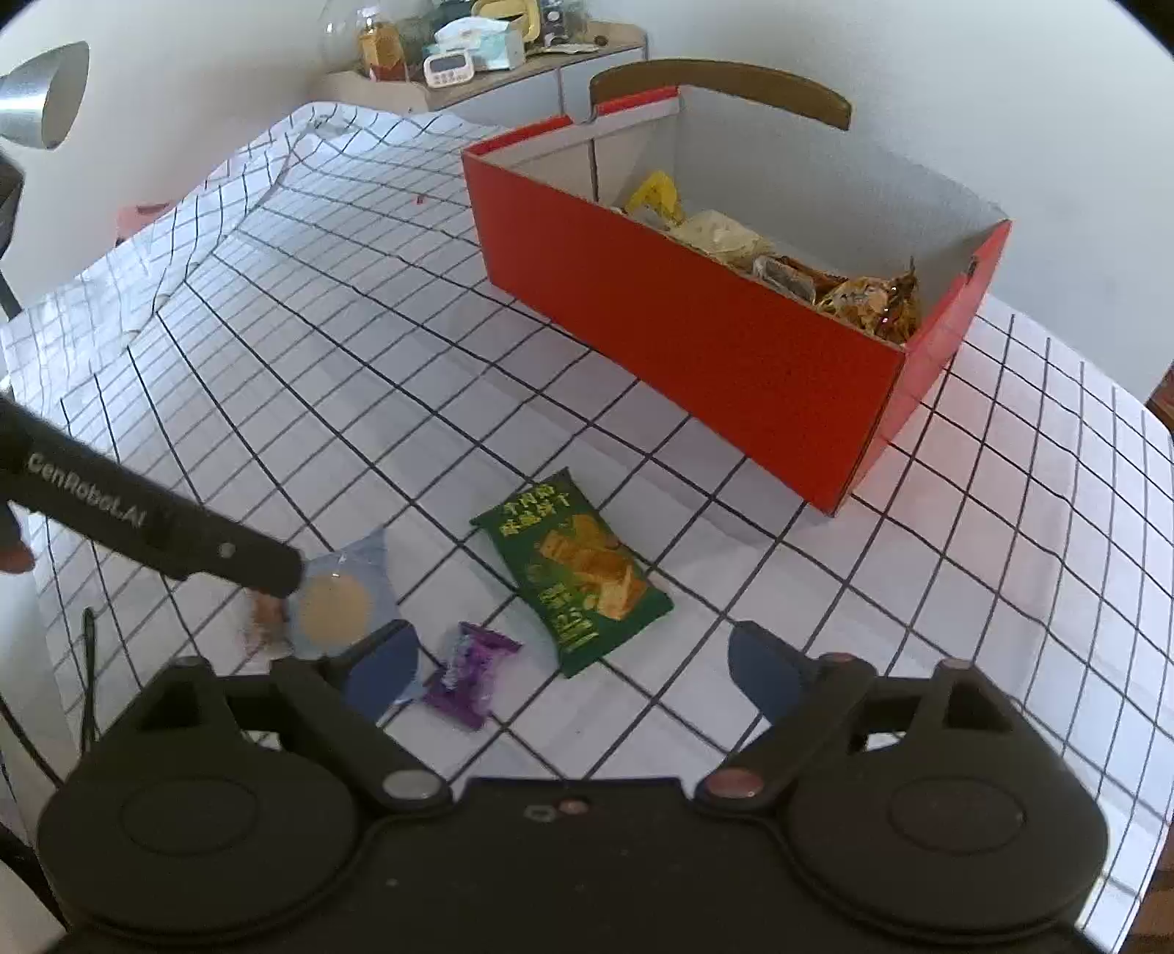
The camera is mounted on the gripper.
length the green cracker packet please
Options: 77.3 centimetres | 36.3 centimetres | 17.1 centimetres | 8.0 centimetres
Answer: 8.0 centimetres
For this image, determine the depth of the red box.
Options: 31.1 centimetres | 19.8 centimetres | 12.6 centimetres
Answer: 19.8 centimetres
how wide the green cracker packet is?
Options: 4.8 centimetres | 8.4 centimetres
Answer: 4.8 centimetres
